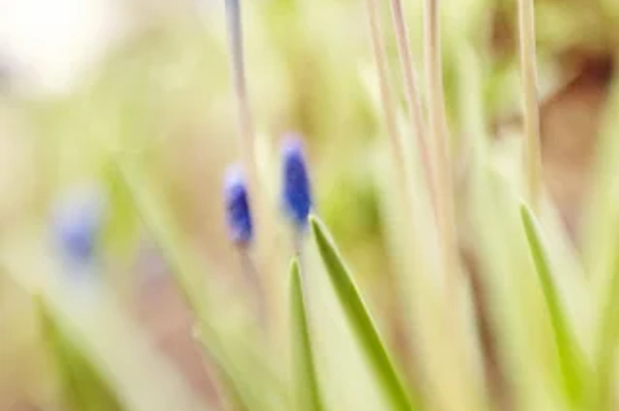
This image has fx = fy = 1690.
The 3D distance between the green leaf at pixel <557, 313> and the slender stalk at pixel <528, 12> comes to 68 millimetres.
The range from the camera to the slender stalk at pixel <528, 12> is 349 millimetres.
